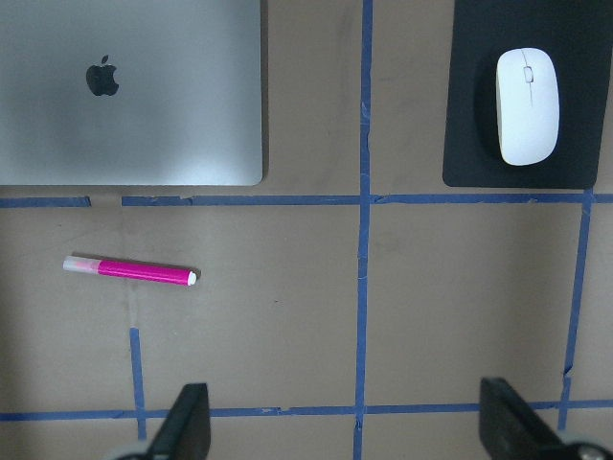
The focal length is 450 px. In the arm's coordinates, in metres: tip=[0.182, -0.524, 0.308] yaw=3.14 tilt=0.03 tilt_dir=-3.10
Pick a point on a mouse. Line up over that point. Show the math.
Mouse: pixel (527, 80)
Going straight down, the gripper lands at: (311, 251)
Gap right in the image: about 0.210 m
Gap up in the image: about 0.165 m
Image right, in the arm's axes = (cos(yaw), sin(yaw)) = (cos(3.14), sin(3.14)) = (-1.000, 0.002)
Image up, in the arm's axes = (-sin(yaw), cos(yaw)) = (-0.002, -1.000)
Move = gap right * image right + gap up * image up = 0.210 * (-1.000, 0.002) + 0.165 * (-0.002, -1.000) = (-0.210, -0.165) m
New position = tip + move = (0.182, -0.524) + (-0.210, -0.165) = (-0.028, -0.689) m
Length of the move = sqrt((-0.210)^2 + (-0.165)^2) = 0.267 m
Lined up before moving (within 0.02 m)? 0.267 >= 0.02, so no
